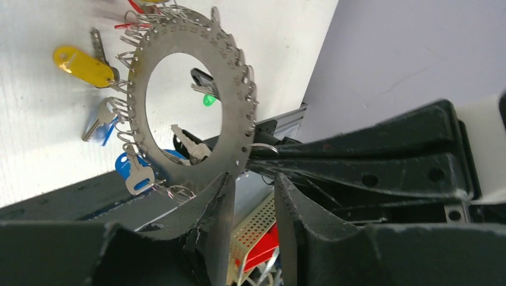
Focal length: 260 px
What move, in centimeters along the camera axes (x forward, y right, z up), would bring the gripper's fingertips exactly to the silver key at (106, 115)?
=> [12.7, -16.0, 5.0]
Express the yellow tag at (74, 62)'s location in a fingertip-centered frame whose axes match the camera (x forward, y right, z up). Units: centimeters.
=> [7.6, -15.9, 9.1]
